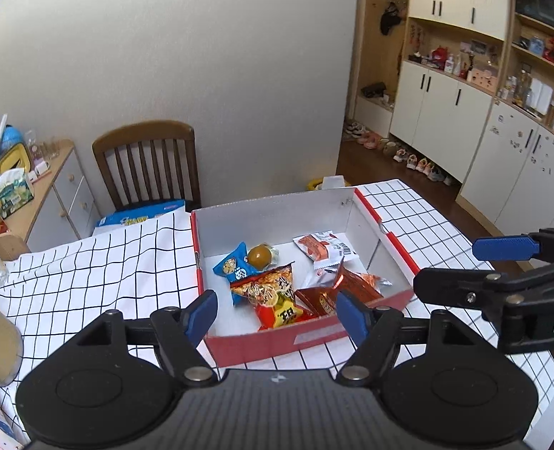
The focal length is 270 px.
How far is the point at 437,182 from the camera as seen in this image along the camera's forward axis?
6.874ft

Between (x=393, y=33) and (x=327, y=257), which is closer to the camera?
(x=327, y=257)

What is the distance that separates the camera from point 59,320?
0.32m

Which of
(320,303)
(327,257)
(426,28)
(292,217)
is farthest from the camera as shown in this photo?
(426,28)

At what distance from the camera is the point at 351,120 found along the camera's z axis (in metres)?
2.85

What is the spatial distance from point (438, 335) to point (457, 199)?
2.32 meters

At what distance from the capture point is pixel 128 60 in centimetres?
72.9

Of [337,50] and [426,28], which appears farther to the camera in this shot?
[426,28]

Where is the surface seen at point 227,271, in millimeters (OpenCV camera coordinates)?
(-74, 69, 391)

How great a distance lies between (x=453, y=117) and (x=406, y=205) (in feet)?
5.68

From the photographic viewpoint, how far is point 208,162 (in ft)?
3.78

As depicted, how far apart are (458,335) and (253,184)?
4.227 ft

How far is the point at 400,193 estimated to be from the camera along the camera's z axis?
24.56 inches

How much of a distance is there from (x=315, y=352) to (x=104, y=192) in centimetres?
111.0

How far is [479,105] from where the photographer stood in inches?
55.02

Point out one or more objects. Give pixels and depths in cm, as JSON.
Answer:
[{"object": "white black-grid cloth", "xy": [83, 275], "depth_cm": 39.9}, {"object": "round brown wrapped snack", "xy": [260, 255], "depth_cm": 42.2}, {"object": "red-and-white cardboard box", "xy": [280, 340], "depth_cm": 27.9}]

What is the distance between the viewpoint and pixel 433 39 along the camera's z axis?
1752mm

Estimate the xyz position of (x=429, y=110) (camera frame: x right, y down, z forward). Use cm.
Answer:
(129.7, -98.6, 186.3)
